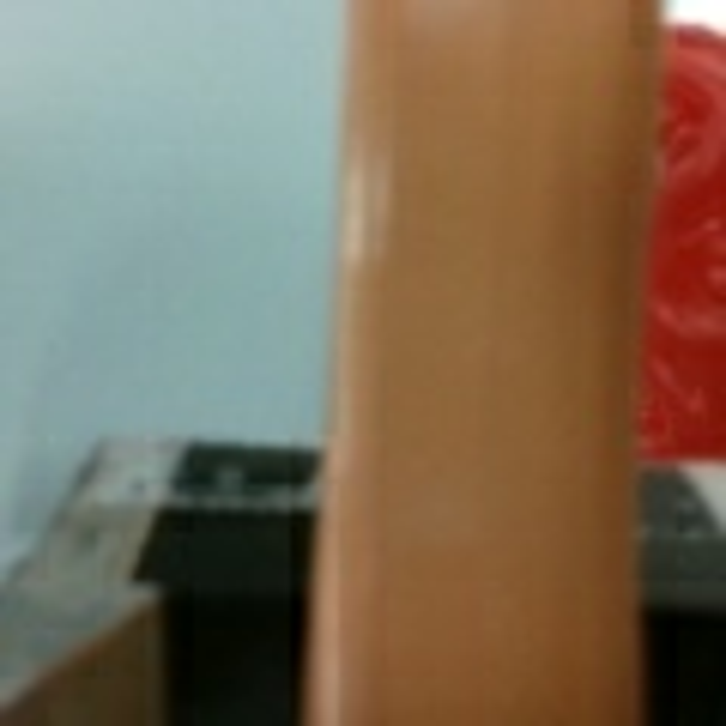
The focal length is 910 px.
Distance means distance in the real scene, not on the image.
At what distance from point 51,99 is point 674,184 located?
21.1cm

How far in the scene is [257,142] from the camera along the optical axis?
8.74 inches

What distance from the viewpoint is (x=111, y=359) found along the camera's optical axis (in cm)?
27.2

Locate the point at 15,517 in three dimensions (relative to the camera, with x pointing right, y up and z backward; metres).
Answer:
(-0.128, -0.043, -0.314)

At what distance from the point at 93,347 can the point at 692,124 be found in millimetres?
203

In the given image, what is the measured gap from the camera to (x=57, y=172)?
278 mm

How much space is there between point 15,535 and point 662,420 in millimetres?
250

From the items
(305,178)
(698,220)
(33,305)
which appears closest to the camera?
(698,220)

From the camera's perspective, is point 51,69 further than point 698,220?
Yes

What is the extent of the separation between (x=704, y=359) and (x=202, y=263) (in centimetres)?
15.0

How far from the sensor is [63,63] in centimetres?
26.8

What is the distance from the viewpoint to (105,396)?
0.276 m

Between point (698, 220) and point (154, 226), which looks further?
point (154, 226)

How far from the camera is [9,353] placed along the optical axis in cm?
30.8

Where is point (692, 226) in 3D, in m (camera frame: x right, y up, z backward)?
(0.041, 0.023, -0.127)

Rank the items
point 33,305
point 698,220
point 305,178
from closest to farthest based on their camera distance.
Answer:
1. point 698,220
2. point 305,178
3. point 33,305

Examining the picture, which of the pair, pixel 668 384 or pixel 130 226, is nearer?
pixel 668 384

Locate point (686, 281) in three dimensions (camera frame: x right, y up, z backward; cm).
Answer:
(4.1, 1.5, -12.8)

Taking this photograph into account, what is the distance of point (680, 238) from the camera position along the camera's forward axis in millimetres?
128

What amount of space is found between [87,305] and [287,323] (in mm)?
85

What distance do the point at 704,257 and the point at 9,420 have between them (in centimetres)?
25.6

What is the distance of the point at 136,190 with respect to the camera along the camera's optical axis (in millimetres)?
255

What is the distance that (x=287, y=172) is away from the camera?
217 mm
